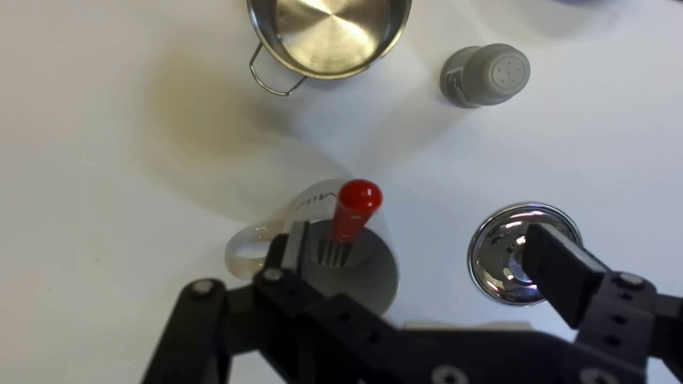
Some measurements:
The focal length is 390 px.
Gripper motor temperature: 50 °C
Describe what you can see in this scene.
A dark gripper reaches in from the bottom of the view over a pale surface. Near it are a mug with a utensil standing in it, a shiny metal pot with a wire handle, a shaker with holes in its top, and a round shiny metal object. Soft shadows fall across the surface.
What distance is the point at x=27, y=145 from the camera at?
Relative to the camera, the point at x=27, y=145 sits at a depth of 32.8 cm.
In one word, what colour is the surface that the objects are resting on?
White
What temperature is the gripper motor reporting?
The gripper motor is reporting 50 °C.
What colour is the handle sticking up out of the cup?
The handle is red.
